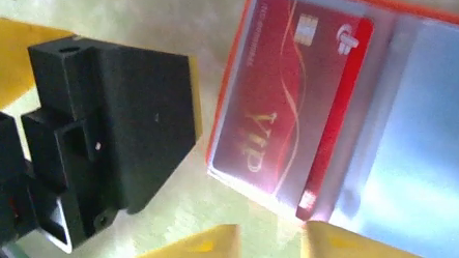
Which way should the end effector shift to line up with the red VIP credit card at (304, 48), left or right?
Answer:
Right
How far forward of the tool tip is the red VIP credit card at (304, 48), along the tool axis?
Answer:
Approx. 8.8 cm
